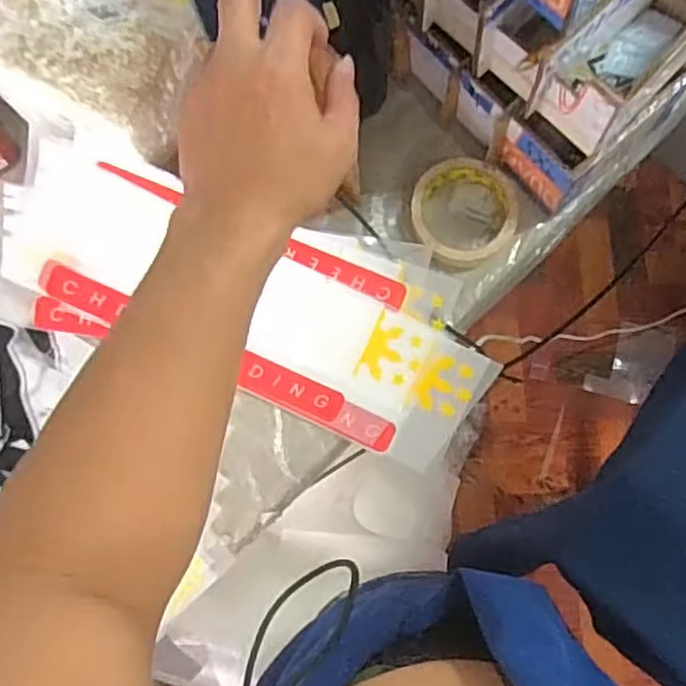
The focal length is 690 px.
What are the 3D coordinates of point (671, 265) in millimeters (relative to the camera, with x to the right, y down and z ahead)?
(722, -167, 1412)

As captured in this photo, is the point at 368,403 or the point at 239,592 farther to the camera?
the point at 239,592

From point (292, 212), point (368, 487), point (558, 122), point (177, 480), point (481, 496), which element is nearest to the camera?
point (177, 480)

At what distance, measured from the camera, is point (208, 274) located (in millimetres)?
366

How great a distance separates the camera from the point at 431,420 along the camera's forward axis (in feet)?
1.959

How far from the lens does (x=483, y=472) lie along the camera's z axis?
4.310ft

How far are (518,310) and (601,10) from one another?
94.1cm

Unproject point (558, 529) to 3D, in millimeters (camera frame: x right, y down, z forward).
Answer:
(166, 143, 495)

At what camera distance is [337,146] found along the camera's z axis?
15.64 inches

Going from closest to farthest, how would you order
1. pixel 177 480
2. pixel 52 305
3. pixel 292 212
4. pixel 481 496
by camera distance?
pixel 177 480
pixel 292 212
pixel 52 305
pixel 481 496

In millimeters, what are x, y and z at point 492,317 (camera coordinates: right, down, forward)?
(319, -49, 1398)

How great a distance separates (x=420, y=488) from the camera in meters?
0.908

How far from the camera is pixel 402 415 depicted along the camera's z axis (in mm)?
602

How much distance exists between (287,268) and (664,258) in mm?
1098

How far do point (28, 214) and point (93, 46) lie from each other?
153 mm

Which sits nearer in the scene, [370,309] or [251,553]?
[370,309]

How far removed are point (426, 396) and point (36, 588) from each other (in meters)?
0.369

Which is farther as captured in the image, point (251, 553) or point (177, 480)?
point (251, 553)

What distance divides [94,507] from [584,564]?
34.2 centimetres

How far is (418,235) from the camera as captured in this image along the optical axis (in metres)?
0.632

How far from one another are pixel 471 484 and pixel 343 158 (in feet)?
3.330

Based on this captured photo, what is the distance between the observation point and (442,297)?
614 millimetres

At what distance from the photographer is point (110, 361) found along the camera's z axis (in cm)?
35.3
